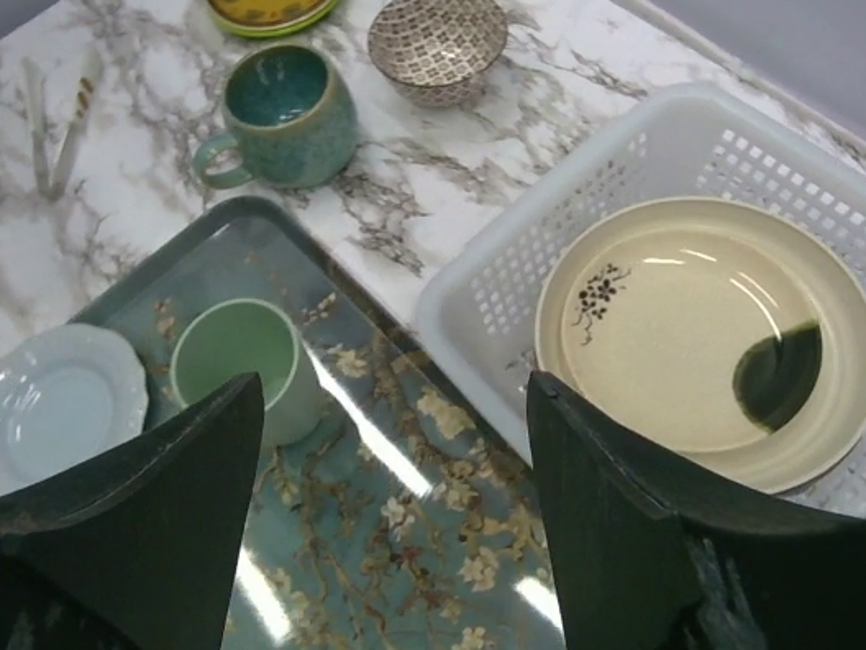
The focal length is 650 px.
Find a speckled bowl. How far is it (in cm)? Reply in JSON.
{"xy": [438, 36], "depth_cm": 58.2}
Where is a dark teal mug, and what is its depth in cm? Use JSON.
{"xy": [278, 81], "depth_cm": 54.6}
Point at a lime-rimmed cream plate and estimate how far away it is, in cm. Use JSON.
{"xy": [701, 319], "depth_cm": 41.4}
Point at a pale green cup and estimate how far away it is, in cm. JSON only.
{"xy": [241, 335], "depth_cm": 41.4}
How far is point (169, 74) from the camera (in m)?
0.641
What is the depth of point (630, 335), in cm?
41.7
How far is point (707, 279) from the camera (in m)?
0.422
